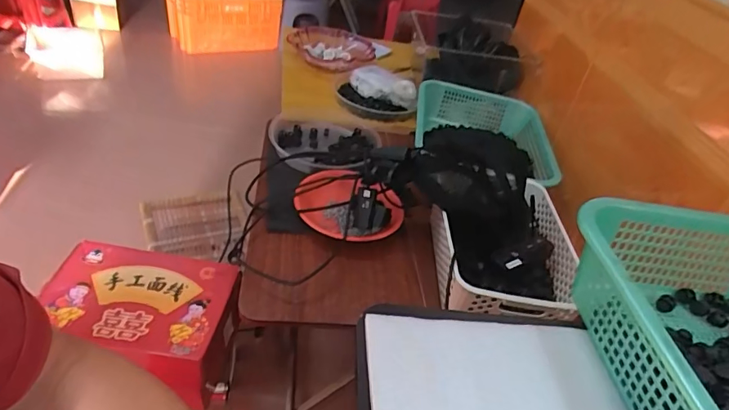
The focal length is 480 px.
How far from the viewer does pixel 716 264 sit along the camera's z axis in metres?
0.527

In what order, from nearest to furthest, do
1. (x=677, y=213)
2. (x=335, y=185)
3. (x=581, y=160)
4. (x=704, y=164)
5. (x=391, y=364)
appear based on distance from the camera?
1. (x=391, y=364)
2. (x=677, y=213)
3. (x=335, y=185)
4. (x=704, y=164)
5. (x=581, y=160)

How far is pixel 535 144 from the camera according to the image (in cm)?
119.7

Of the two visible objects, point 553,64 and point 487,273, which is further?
point 553,64

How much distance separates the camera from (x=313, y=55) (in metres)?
1.317

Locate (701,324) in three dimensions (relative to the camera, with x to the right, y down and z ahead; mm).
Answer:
(354, 126, 504)

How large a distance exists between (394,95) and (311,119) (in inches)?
9.21

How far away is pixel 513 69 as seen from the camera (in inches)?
51.39

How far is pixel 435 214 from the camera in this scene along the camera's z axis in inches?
32.32

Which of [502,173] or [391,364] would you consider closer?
[391,364]

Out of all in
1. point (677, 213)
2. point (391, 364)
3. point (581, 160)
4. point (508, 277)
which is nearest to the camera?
point (391, 364)

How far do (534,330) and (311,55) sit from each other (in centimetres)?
106.1

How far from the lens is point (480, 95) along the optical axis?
1.234 meters

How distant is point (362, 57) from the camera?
1374 millimetres

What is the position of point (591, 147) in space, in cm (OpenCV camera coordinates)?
(53.4, -13.6, 113.2)

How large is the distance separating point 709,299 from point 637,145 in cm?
62.2

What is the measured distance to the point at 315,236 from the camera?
0.817m

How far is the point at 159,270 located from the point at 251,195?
0.199 m

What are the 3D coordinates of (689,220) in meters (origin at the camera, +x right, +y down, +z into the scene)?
(0.340, 0.016, 0.503)

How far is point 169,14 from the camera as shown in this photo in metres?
2.407

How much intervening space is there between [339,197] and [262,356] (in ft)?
1.624

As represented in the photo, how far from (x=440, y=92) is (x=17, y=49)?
1.970 meters

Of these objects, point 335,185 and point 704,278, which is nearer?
point 704,278
